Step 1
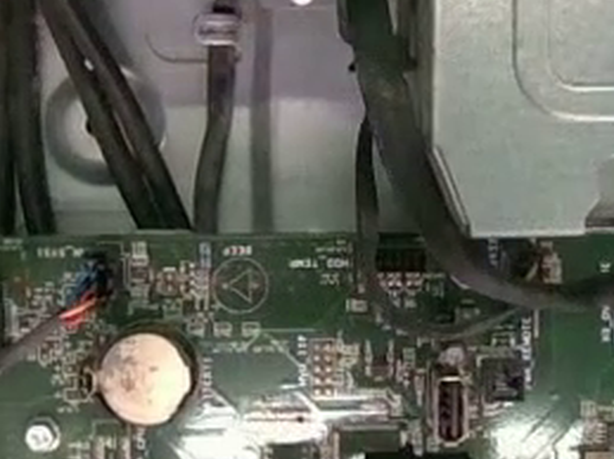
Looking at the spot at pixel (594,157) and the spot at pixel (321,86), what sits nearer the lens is the spot at pixel (594,157).
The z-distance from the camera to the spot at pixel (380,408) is 8.4 inches.
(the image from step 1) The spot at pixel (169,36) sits 8.8 inches from the camera.
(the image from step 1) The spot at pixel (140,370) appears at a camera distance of 8.2 inches.
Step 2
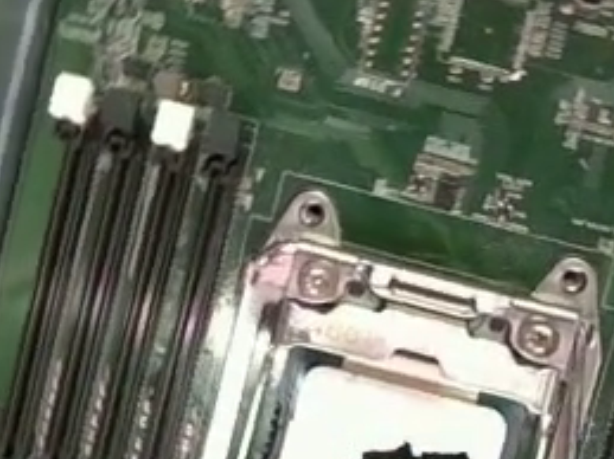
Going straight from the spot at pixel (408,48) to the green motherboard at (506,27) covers 0.8 inches.
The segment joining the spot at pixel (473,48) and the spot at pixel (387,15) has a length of 0.7 inches.
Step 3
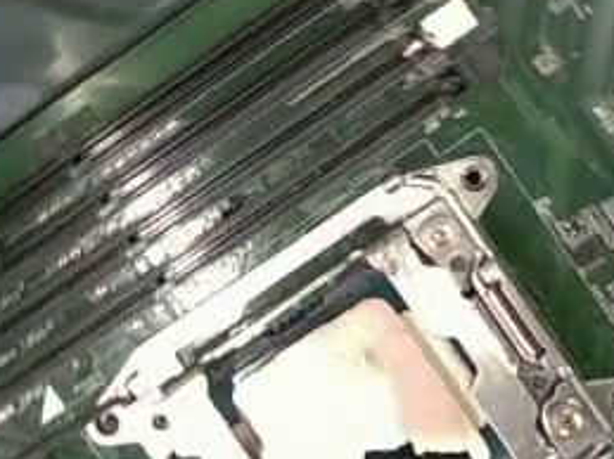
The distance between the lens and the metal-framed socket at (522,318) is 7.6 inches.
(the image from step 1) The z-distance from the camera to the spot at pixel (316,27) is 8.6 inches.
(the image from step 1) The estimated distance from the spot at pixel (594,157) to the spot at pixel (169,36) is 5.0 inches.
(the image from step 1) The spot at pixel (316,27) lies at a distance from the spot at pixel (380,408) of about 3.5 inches.
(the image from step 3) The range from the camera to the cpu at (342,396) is 7.7 inches.
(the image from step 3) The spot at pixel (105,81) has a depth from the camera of 7.8 inches.
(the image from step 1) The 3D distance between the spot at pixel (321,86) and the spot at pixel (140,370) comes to 3.0 inches.
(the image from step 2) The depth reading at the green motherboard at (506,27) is 7.4 inches.
